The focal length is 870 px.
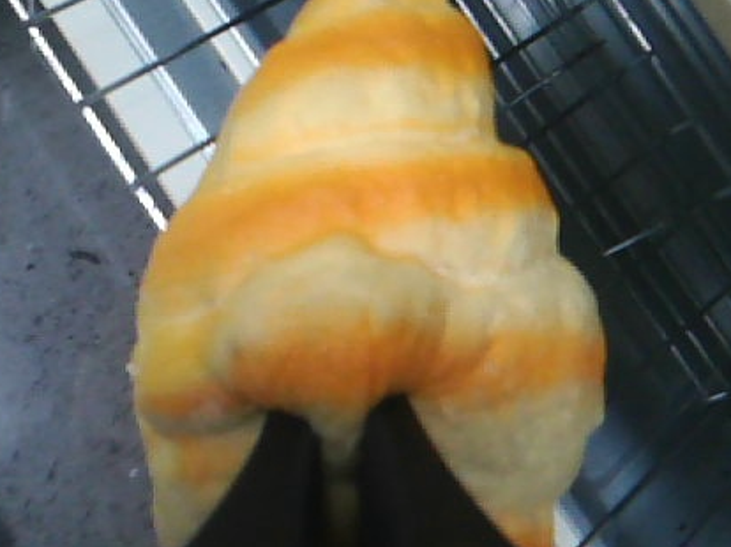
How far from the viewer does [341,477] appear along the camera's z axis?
10.5cm

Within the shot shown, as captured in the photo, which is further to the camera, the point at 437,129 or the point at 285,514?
the point at 437,129

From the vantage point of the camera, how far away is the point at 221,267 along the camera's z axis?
11.0 cm

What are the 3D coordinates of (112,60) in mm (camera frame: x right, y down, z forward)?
(-75, -63, 254)

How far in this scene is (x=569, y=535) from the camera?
26.8 centimetres

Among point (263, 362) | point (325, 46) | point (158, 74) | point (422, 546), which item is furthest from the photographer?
point (158, 74)

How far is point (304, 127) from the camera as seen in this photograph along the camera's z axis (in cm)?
11.7

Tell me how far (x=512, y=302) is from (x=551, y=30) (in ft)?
0.728

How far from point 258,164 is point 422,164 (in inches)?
0.88

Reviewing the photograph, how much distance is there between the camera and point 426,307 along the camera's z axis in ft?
0.349

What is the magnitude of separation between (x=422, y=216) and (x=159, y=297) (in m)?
0.037

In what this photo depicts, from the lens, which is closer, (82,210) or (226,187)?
(226,187)

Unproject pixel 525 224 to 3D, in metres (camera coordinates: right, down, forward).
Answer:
(0.021, -0.007, 0.117)

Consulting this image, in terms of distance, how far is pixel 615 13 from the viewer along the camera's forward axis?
1.048 feet

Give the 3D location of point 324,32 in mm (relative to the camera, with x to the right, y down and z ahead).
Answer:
(-6, -35, 126)

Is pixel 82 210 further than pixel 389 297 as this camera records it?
Yes

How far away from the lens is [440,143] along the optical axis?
0.384 feet

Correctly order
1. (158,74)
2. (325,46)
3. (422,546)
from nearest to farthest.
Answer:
1. (422,546)
2. (325,46)
3. (158,74)

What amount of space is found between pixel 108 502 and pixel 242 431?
0.553 feet

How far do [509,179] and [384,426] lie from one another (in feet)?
0.126

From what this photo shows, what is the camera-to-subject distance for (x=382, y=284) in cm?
10.3

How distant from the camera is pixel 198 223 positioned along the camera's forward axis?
0.115 metres
